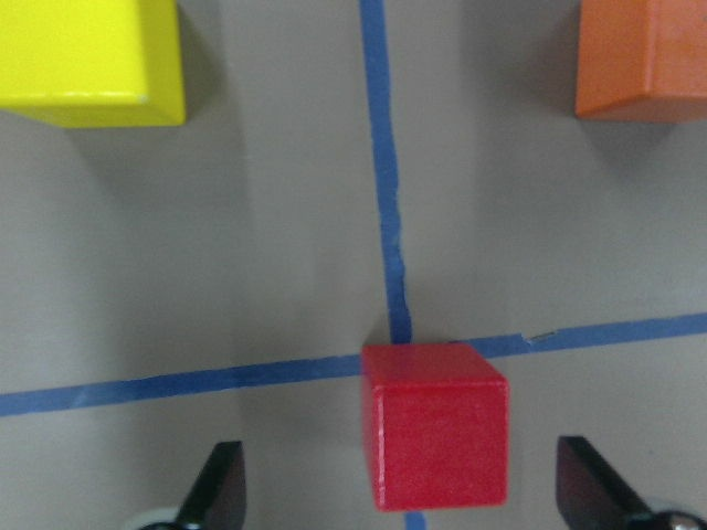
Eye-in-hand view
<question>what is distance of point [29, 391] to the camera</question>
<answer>About 21.6 centimeters</answer>
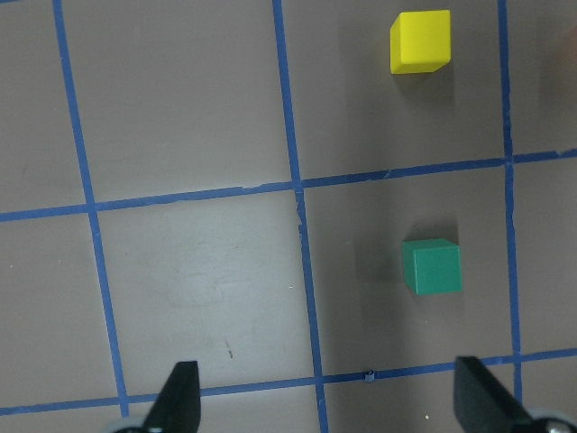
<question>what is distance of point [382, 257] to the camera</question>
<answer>About 48.9 centimeters</answer>
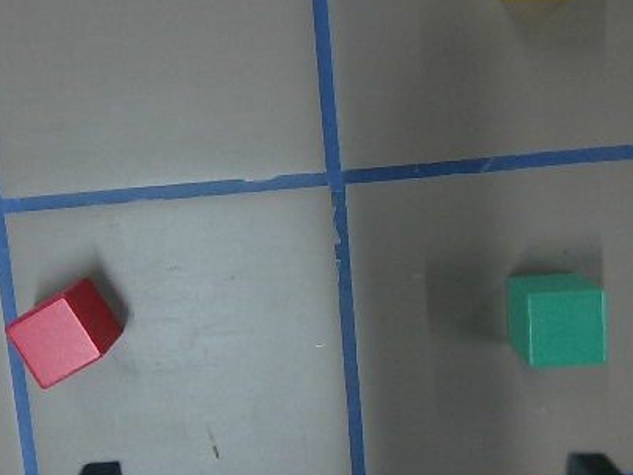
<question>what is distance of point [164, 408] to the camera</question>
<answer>About 52.7 centimeters</answer>
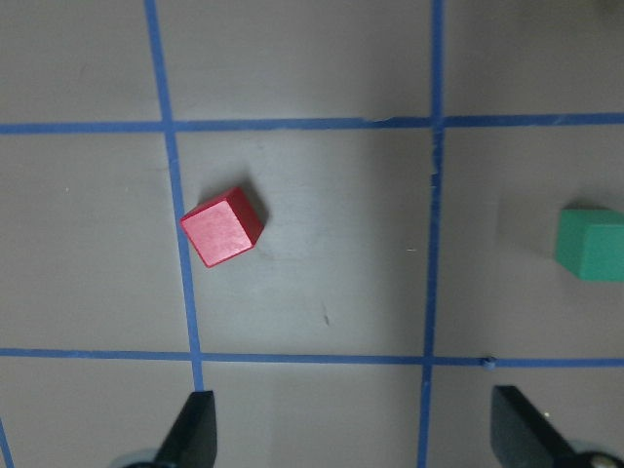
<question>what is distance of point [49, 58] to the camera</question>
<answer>About 34.5 centimeters</answer>
